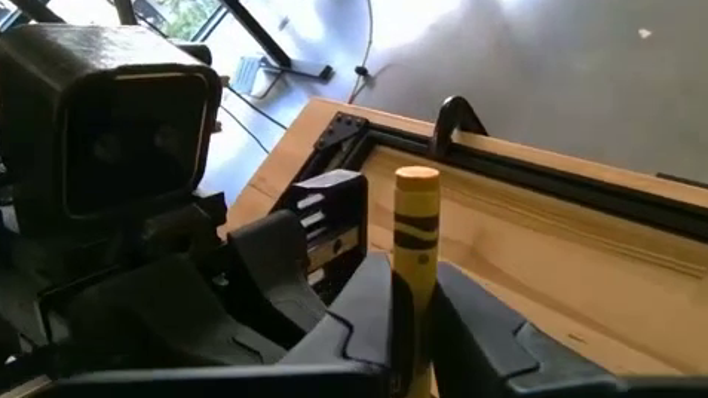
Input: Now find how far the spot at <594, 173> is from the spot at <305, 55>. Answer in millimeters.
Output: around 2434 millimeters
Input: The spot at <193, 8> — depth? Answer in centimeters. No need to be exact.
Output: around 320 centimeters
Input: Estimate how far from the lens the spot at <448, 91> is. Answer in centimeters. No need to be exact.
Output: around 189 centimeters
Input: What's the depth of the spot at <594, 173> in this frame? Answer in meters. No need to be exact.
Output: around 0.41 meters
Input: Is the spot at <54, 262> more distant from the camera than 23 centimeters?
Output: no
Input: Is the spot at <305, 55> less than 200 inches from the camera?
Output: yes
